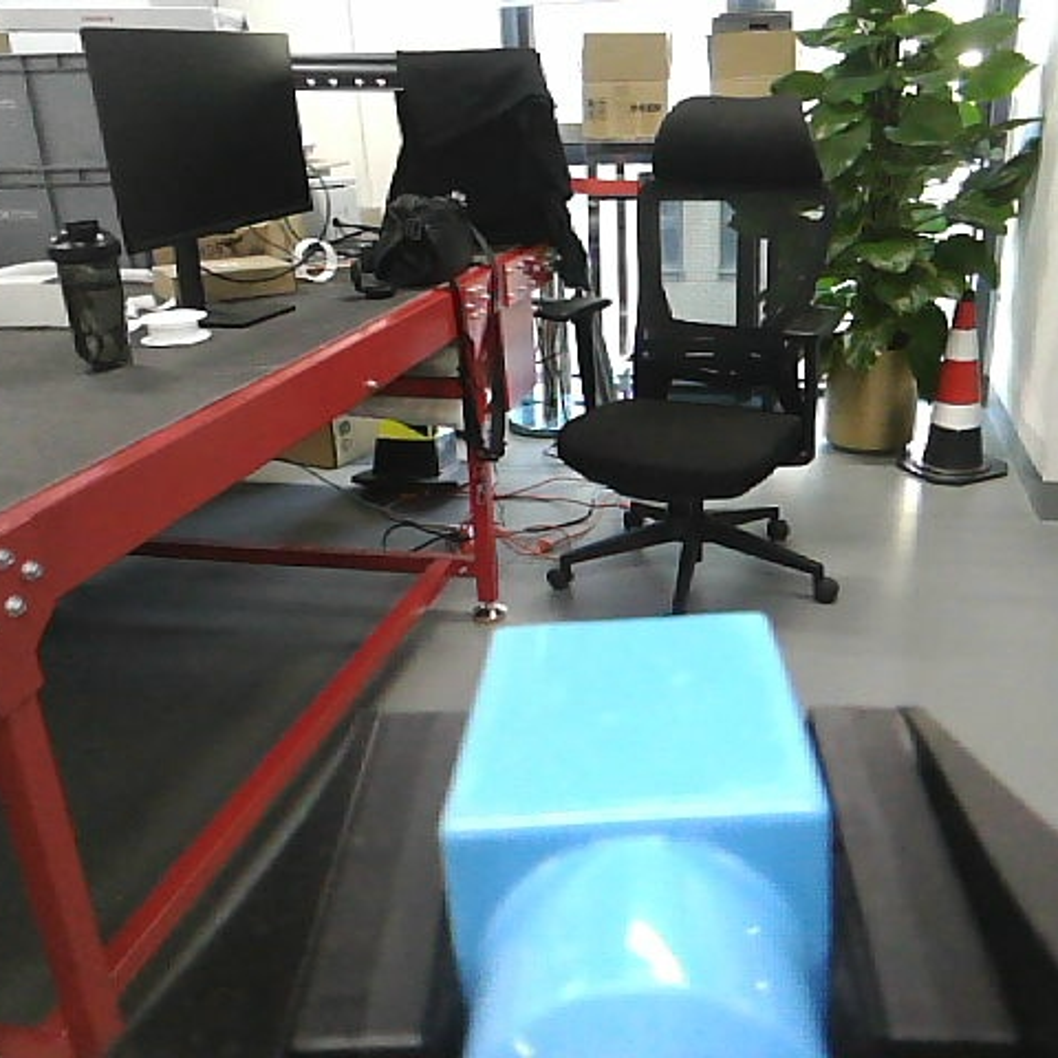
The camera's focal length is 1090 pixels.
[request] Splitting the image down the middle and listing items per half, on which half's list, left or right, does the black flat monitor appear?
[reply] Left.
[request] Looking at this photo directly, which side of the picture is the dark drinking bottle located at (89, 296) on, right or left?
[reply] Left.
